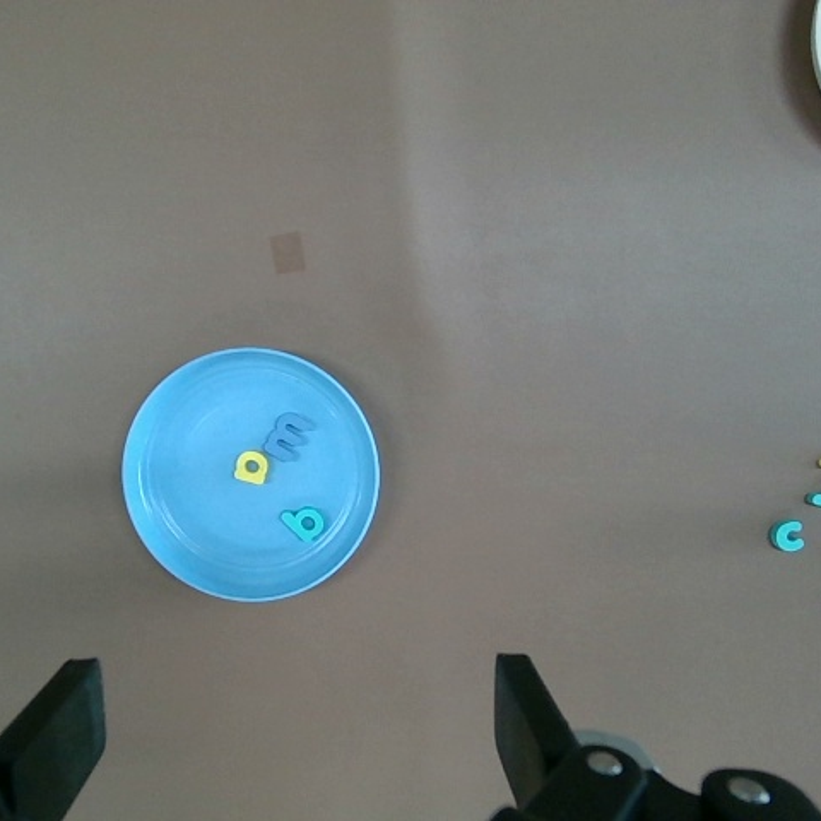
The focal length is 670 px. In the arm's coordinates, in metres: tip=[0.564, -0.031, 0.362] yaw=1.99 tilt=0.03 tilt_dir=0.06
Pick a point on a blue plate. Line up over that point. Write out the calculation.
Blue plate: at (185, 496)
Where the gripper would land: (336, 444)
Error right in the image ~ -0.121 m
Error up in the image ~ -0.039 m
Image right, in the arm's axes = (cos(yaw), sin(yaw)) = (cos(1.99), sin(1.99)) = (-0.407, 0.913)
Image up, in the arm's axes = (-sin(yaw), cos(yaw)) = (-0.913, -0.407)
Move = error right * image right + error up * image up = -0.121 * (-0.407, 0.913) + (-0.039) * (-0.913, -0.407) = (0.085, -0.095) m
Target = tip + move = (0.564, -0.031) + (0.085, -0.095) = (0.649, -0.126) m
Length of the move = sqrt(0.085**2 + (-0.095)**2) = 0.127 m
Lined up before the move (within 0.02 m)? 0.127 >= 0.02, so no
